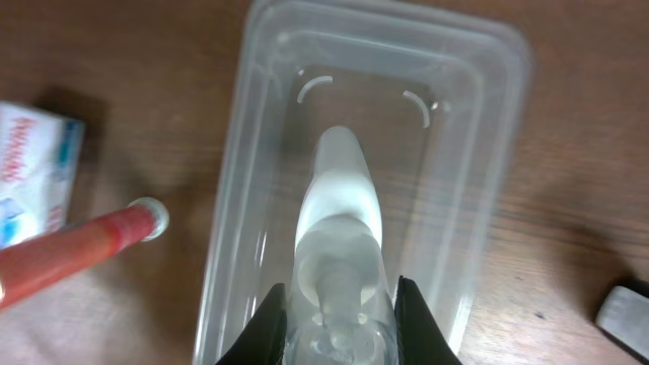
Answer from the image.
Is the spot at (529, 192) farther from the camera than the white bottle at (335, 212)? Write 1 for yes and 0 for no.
1
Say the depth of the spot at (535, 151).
0.249 m or so.
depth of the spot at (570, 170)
About 0.249 m.
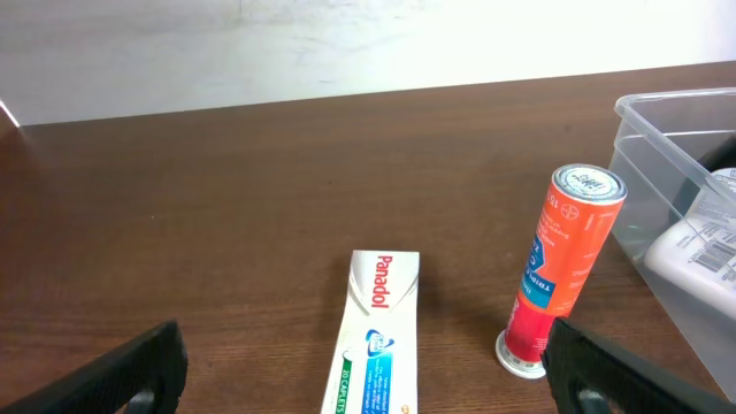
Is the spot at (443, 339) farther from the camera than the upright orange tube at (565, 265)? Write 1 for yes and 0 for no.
1
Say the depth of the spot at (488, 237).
0.322 m or so.
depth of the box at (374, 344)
About 0.220 m.
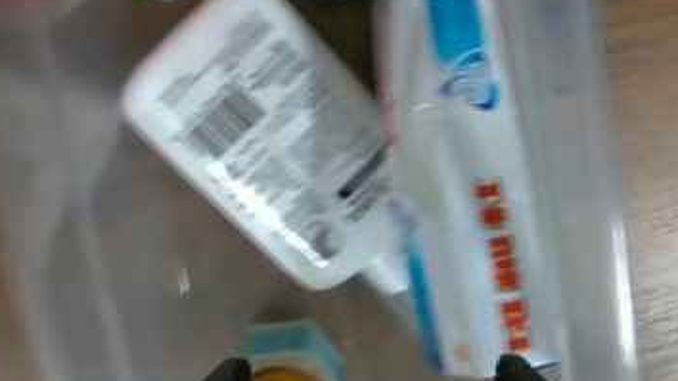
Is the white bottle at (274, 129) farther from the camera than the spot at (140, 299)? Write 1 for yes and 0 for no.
0
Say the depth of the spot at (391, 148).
0.194 m or so.
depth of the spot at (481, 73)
About 0.174 m.
